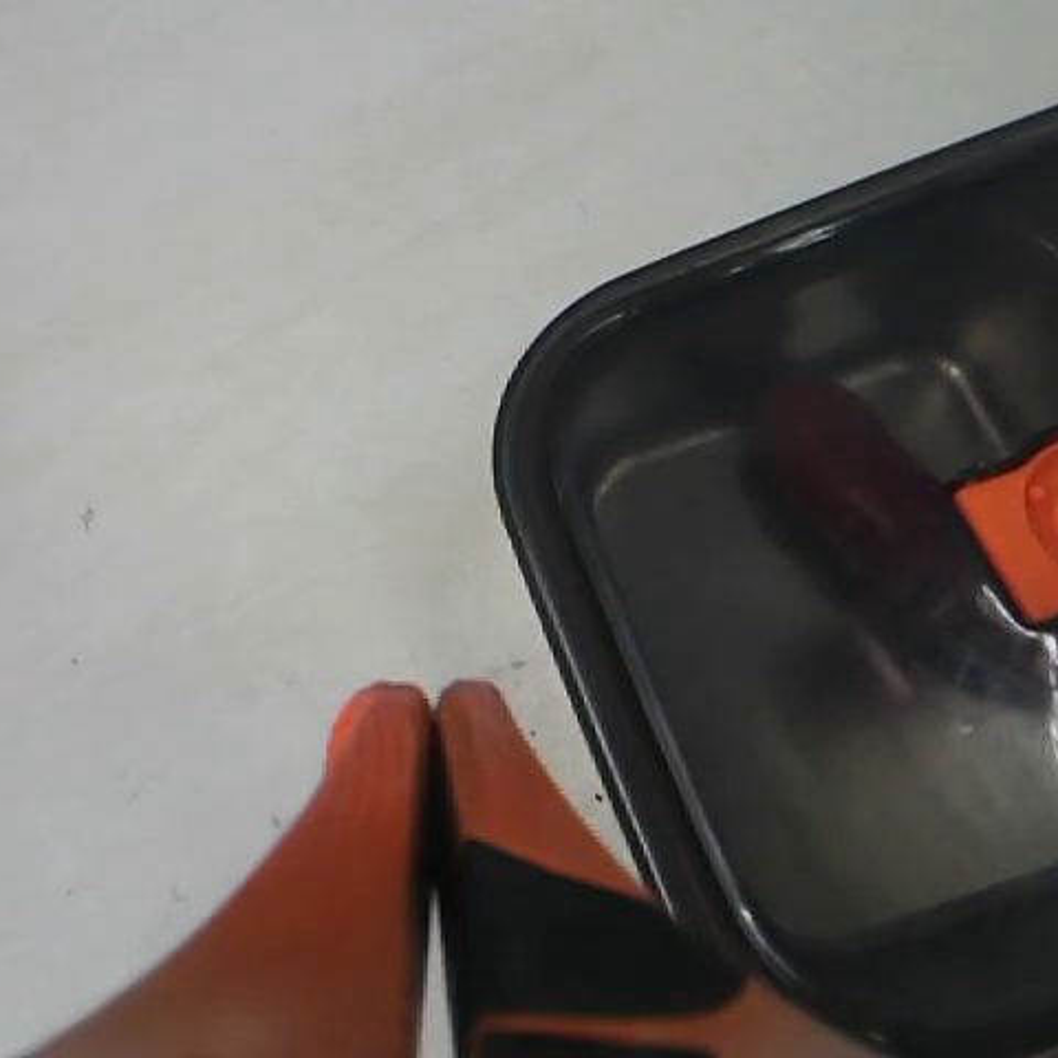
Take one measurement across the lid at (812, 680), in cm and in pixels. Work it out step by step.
Real span ~ 14.9 cm
Endpoints: (812, 206), (812, 1003)
Span in the image = 1003 - 206 = 797 px
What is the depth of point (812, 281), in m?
0.237
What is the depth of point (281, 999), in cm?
6.3
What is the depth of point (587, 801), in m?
0.247
